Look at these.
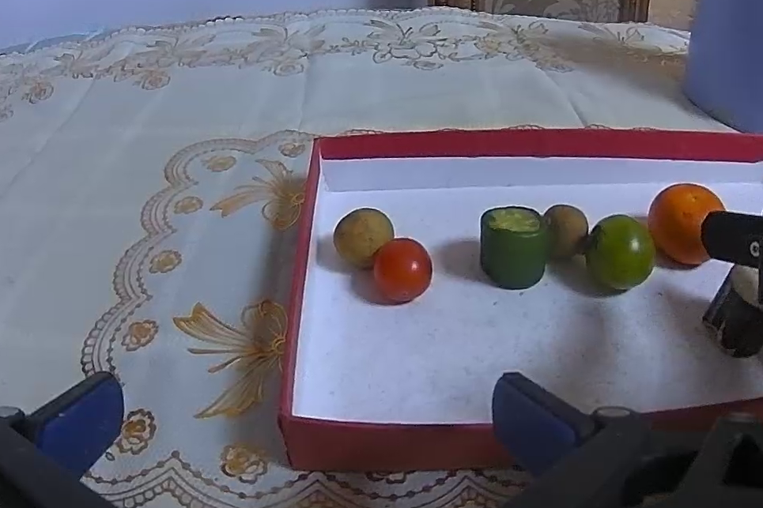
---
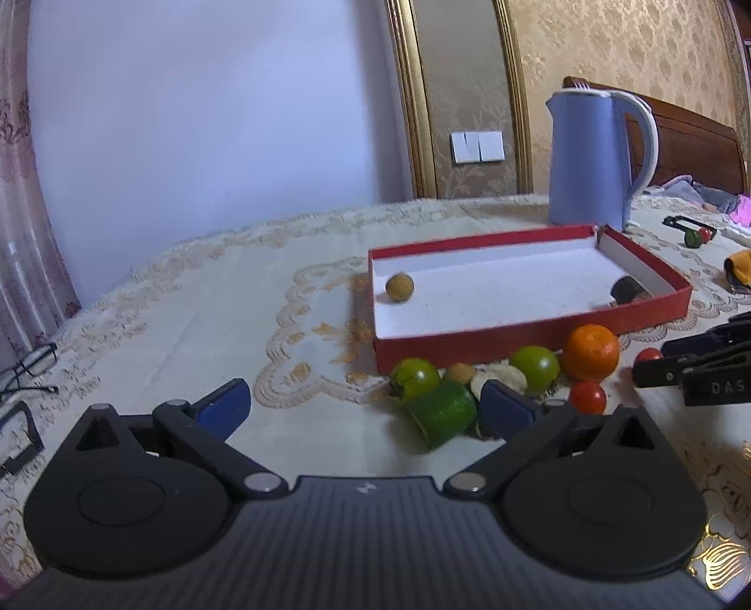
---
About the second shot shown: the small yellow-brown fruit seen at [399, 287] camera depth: 33.4 cm
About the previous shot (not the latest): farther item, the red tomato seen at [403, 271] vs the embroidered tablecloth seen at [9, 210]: the embroidered tablecloth
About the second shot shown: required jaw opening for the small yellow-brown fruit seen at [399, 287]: 2.8 cm
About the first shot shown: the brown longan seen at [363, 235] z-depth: 26.4 cm
